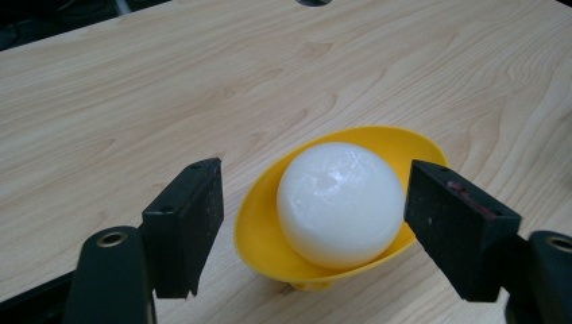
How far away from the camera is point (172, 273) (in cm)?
7.0

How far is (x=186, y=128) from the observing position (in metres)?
0.25

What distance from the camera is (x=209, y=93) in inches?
10.58

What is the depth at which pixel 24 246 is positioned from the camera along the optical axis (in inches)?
7.50

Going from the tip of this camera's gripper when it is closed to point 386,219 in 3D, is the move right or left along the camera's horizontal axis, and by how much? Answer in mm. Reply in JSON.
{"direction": "right", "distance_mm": 38}

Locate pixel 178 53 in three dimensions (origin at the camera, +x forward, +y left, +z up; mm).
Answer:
(300, 111, 112)

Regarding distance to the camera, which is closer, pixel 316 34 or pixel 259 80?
pixel 259 80

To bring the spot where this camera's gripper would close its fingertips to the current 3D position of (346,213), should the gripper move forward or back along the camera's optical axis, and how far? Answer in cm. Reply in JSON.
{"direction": "forward", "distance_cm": 2.4}

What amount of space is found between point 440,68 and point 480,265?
27.7cm

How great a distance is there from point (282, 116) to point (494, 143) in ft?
0.59

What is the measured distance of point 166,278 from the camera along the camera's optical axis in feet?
0.23

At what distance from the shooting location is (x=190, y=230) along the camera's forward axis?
0.239ft

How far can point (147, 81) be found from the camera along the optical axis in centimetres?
27.6

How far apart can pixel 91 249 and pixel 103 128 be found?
0.22 m

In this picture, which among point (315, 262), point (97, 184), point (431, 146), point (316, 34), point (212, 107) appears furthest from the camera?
point (316, 34)

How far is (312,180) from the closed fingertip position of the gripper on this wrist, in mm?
33

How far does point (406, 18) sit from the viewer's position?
0.34 metres

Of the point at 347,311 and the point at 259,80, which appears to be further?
the point at 259,80

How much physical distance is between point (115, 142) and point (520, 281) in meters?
0.26

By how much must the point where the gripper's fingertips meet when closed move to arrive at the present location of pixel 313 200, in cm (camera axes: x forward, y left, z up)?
(2.7, -0.4, -1.1)

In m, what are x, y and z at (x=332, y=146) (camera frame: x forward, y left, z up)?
(0.160, -0.025, 0.009)

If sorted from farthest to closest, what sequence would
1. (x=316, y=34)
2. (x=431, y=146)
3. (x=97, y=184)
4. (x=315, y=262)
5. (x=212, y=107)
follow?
(x=316, y=34) → (x=212, y=107) → (x=97, y=184) → (x=431, y=146) → (x=315, y=262)

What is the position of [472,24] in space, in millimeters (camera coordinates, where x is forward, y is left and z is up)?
(337, -216, 159)

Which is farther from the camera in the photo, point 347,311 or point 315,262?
point 347,311

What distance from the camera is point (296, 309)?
0.568 ft

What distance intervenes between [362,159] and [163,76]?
8.61 inches

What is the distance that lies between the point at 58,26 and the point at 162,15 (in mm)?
1407
